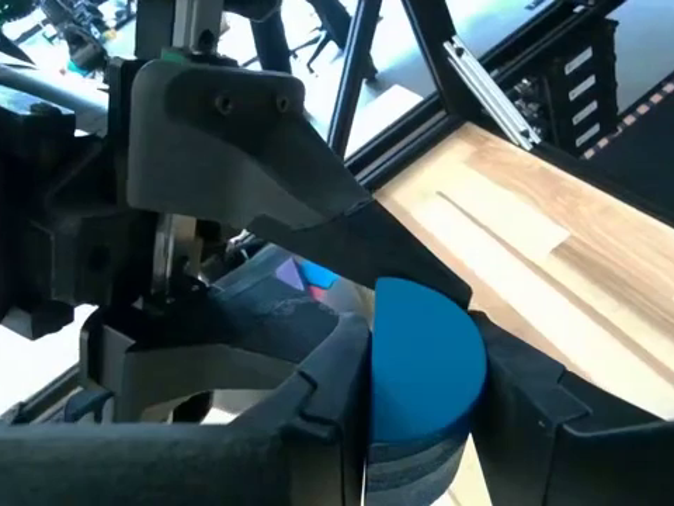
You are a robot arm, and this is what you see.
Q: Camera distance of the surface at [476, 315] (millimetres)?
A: The surface at [476, 315] lies at roughly 99 millimetres from the camera.
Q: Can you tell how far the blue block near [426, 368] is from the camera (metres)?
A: In this image, the depth of the blue block near [426, 368] is roughly 0.079 metres.
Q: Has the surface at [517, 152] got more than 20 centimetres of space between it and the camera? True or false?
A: True.
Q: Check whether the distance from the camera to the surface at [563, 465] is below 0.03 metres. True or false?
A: False.
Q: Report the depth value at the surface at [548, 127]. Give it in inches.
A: Relative to the camera, the surface at [548, 127] sits at a depth of 24.0 inches.
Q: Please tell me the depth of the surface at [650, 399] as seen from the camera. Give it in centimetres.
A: The z-distance from the camera to the surface at [650, 399] is 28.9 centimetres.
